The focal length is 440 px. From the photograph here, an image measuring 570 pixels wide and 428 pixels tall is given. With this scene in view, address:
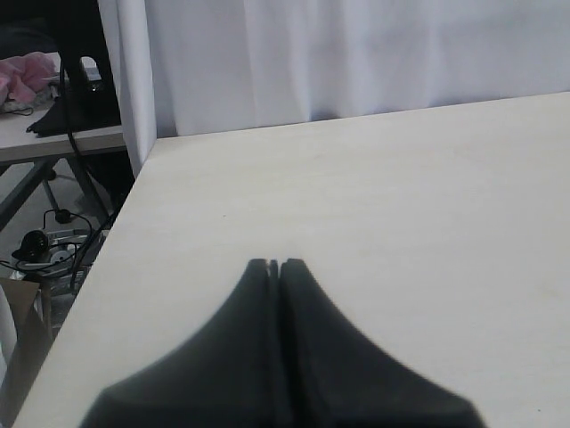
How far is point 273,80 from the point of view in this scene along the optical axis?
2.101 ft

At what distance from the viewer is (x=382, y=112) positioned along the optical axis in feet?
2.21

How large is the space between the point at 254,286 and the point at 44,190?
2.36 meters

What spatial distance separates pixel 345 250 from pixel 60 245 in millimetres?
1522

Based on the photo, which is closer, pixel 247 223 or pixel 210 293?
pixel 210 293

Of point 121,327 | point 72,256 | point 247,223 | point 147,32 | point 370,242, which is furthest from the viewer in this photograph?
point 72,256

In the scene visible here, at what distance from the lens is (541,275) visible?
370 millimetres

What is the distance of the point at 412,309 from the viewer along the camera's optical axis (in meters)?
0.35

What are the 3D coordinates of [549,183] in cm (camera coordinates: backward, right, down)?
(-47.6, 28.7, -1.2)

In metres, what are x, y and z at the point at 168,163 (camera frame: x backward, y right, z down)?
(-0.622, -0.162, -0.043)

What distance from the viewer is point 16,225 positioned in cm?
192.3

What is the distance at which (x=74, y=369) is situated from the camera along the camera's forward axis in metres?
0.35

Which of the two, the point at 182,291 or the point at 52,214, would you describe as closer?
the point at 182,291

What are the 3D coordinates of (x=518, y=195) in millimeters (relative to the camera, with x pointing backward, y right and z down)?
(-464, 247, 2)

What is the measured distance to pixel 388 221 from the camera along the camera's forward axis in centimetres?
45.3

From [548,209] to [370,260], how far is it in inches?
7.49

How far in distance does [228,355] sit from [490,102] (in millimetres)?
694

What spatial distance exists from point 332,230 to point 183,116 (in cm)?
33.9

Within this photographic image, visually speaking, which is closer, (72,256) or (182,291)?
(182,291)

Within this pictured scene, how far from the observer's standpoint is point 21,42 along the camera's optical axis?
43.79 inches

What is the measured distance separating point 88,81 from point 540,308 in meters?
0.74

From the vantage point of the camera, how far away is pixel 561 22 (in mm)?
603

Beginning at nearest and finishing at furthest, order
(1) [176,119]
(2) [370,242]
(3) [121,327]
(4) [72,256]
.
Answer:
(3) [121,327] < (2) [370,242] < (1) [176,119] < (4) [72,256]
